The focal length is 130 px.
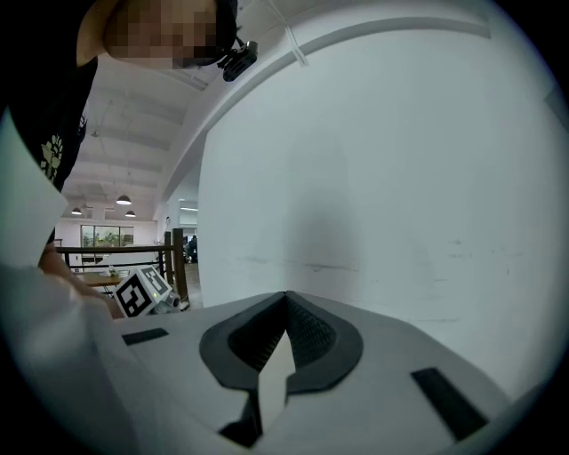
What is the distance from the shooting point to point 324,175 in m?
0.39

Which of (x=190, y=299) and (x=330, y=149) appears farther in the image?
(x=190, y=299)

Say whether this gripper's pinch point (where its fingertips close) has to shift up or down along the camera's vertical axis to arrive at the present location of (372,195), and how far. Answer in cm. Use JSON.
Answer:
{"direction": "up", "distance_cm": 13.4}

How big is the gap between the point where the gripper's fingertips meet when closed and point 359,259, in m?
0.30

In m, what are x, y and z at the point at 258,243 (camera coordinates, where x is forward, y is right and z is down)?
(0.539, -0.120, 0.074)

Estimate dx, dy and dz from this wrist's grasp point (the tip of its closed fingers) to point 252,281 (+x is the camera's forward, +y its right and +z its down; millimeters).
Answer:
(449, -149, 191)

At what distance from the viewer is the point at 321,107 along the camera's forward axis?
389 mm

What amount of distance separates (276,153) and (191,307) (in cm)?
251.3

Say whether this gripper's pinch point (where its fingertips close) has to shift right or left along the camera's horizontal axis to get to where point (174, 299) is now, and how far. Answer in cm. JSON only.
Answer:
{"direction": "left", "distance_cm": 19.1}

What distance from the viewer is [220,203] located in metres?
0.73

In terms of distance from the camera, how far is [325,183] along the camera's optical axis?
38.4 cm

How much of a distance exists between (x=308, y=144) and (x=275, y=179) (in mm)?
177

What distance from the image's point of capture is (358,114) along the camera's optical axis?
318mm

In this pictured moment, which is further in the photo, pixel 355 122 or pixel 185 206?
pixel 185 206

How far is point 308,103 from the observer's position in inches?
16.43

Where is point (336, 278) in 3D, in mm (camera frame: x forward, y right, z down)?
(357, 140, 151)

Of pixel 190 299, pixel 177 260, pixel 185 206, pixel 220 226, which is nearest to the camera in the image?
pixel 220 226

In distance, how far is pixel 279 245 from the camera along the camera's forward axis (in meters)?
0.48

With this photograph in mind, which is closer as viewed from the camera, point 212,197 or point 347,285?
point 347,285

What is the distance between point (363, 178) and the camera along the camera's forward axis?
323mm

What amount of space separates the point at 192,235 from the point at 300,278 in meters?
5.80

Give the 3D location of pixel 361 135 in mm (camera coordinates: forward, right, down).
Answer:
(319, 216, -265)

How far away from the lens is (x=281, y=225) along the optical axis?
0.47 meters

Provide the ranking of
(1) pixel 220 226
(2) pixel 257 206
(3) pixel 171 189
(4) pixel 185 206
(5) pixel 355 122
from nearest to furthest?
(5) pixel 355 122 < (2) pixel 257 206 < (1) pixel 220 226 < (3) pixel 171 189 < (4) pixel 185 206

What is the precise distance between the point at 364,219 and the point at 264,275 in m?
0.41

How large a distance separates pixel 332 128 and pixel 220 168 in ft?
2.27

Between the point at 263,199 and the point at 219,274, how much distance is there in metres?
0.55
